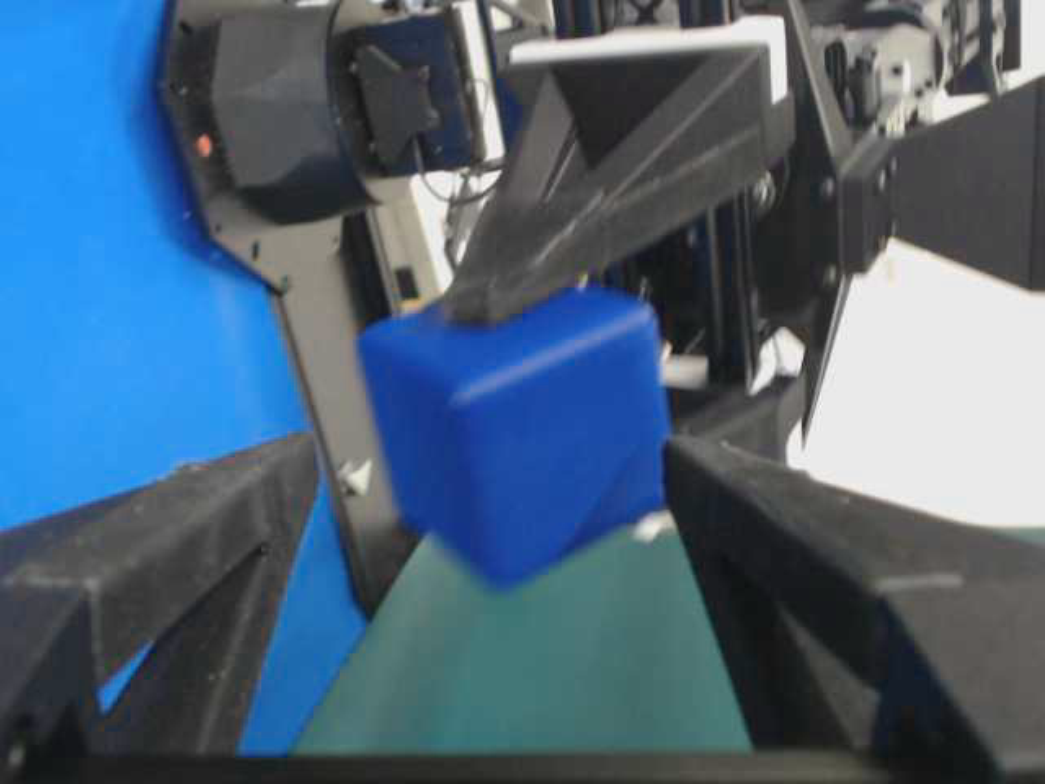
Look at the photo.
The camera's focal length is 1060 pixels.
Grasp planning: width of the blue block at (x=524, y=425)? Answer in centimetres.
~5.0 centimetres
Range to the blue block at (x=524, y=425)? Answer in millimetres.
~166 millimetres
